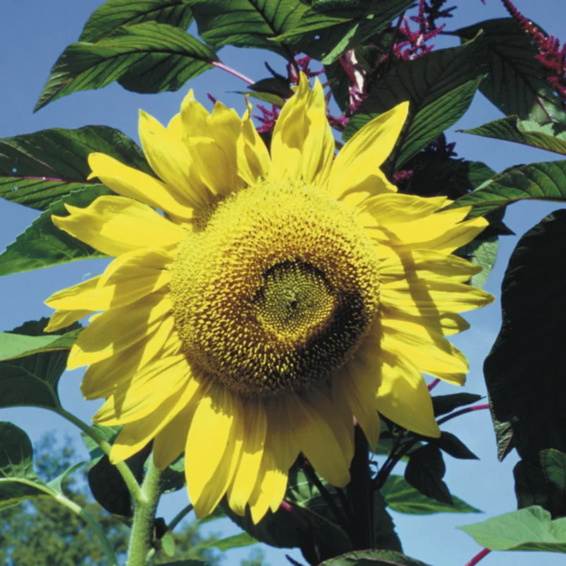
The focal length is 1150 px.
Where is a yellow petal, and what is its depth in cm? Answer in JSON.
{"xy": [119, 226], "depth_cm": 64.5}
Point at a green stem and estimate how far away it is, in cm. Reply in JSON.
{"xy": [106, 451], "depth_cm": 78.3}
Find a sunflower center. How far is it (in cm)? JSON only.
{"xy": [274, 290], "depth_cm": 66.5}
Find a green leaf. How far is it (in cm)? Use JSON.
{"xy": [129, 61], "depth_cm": 82.5}
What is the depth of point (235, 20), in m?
0.83
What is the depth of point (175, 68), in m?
0.85
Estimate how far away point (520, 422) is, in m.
0.64
